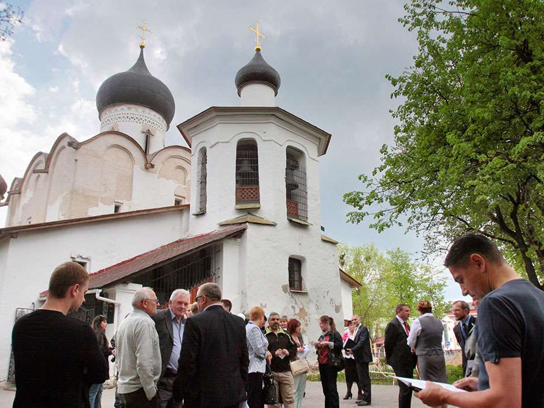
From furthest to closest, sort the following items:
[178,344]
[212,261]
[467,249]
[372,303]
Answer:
[372,303], [212,261], [178,344], [467,249]

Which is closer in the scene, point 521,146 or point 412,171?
point 521,146

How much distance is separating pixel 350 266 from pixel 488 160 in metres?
31.4

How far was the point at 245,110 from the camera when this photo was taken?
17.6 m

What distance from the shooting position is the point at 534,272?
14518 millimetres

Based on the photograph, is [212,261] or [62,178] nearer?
[212,261]

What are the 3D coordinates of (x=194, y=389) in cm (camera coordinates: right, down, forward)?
(-65, 157, 387)

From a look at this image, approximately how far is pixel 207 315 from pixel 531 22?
13.3 m

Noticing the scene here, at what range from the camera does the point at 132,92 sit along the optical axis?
87.9 feet

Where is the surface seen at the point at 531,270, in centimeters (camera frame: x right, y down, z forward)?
(839, 217, 1452)

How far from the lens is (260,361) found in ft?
19.0

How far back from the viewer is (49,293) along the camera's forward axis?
293 centimetres

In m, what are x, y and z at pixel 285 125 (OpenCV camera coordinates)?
(0.54, -3.07, 17.88)

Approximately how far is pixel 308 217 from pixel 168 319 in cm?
1285

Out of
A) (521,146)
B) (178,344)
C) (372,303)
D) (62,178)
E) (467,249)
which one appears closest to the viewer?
(467,249)

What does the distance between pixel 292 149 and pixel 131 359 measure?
14.6 metres

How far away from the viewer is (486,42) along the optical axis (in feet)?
44.0

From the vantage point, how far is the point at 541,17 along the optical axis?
12520 millimetres

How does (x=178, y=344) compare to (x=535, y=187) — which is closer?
(x=178, y=344)

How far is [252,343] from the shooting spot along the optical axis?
18.8ft

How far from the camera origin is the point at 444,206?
14852 mm

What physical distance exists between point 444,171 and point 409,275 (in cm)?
3365

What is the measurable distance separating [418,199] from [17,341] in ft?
42.2
